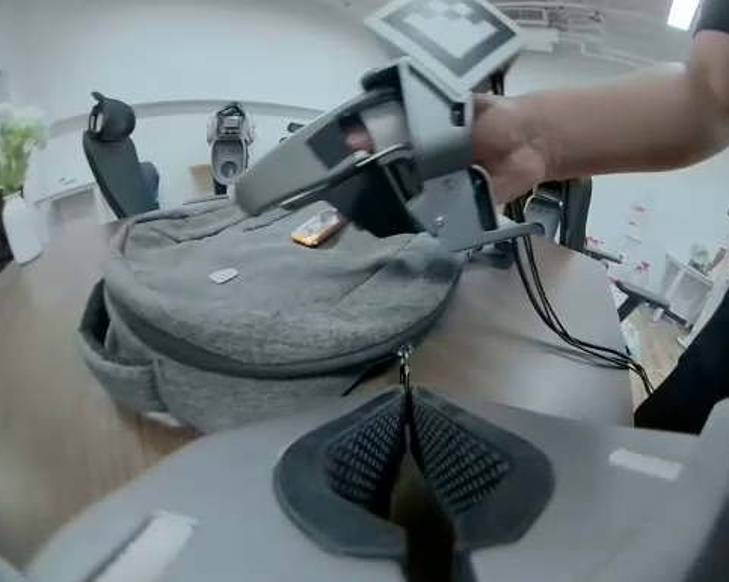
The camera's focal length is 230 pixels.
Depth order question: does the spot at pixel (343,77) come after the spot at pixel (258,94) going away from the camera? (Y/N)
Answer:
Y
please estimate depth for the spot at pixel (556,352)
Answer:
16.5 centimetres
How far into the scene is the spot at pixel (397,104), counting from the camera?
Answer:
9.3 centimetres
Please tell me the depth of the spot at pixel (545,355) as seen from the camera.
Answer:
16.3 centimetres
